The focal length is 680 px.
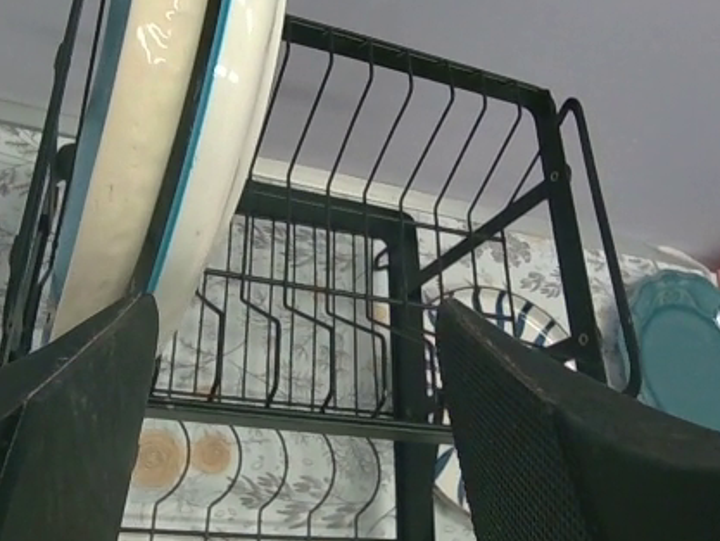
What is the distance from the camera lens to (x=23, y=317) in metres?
0.24

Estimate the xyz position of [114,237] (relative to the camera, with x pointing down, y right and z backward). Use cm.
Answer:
(-0.7, -5.5, -14.7)

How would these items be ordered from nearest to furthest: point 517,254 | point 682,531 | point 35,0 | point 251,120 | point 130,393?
point 682,531 < point 130,393 < point 251,120 < point 35,0 < point 517,254

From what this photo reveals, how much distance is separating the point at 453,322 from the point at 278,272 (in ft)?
1.42

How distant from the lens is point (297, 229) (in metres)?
0.58

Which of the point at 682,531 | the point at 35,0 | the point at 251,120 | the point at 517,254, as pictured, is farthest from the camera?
the point at 517,254

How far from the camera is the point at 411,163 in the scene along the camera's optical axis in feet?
2.02

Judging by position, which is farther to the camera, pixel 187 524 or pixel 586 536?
pixel 187 524

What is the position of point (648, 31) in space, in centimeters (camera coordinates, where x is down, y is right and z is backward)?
(-16.9, 20.3, -48.7)

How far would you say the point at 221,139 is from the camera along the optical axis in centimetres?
14.7

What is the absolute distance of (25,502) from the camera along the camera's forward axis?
0.264 ft

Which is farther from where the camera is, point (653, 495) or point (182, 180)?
point (182, 180)

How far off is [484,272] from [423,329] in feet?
0.48

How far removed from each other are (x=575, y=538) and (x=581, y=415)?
0.047 feet

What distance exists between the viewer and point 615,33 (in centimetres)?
48.7

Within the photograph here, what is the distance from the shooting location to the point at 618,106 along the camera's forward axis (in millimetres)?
561

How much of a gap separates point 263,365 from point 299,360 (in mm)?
30

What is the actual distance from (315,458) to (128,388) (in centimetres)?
40.6

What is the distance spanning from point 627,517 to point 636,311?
0.66 m

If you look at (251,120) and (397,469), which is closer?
(251,120)

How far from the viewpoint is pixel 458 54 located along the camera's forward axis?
1.649 feet

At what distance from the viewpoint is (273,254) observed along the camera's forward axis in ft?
1.83

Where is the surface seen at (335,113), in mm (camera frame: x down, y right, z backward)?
(-131, -20, -559)
